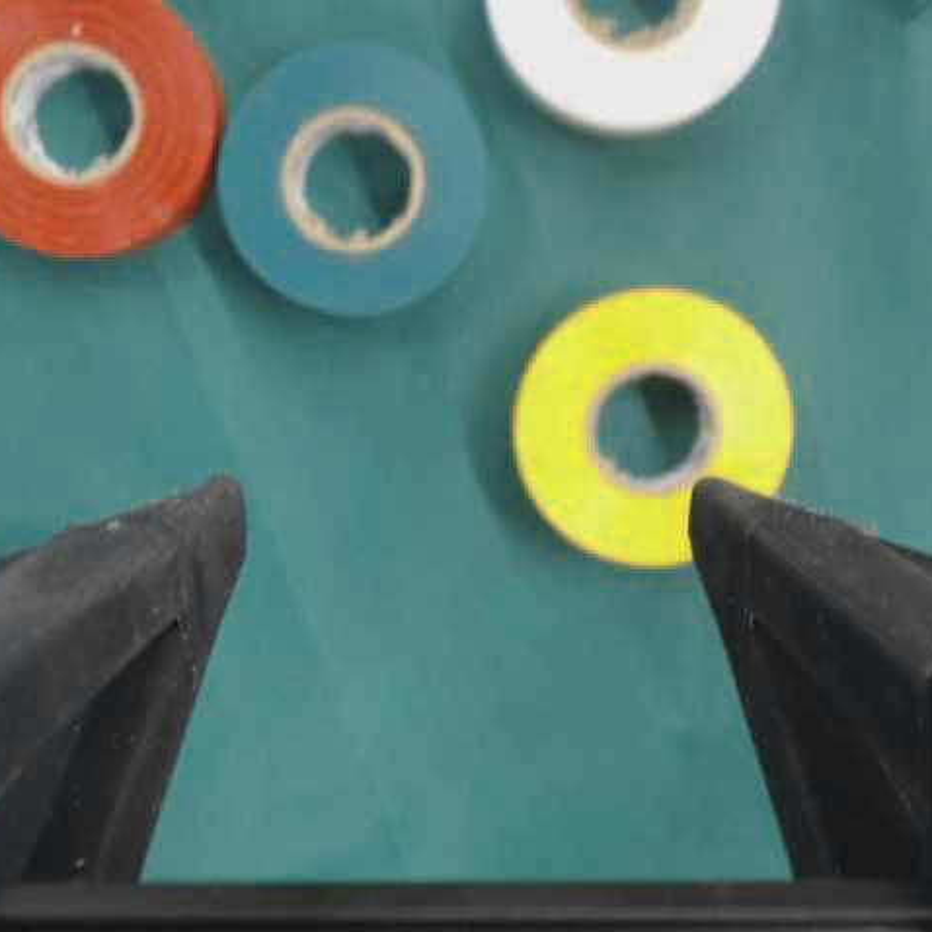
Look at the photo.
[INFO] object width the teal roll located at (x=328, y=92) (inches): 3
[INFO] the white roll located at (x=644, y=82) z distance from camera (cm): 32
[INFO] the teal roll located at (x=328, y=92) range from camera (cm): 32
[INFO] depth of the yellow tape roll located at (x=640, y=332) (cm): 33
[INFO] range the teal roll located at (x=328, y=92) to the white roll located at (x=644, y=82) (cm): 8
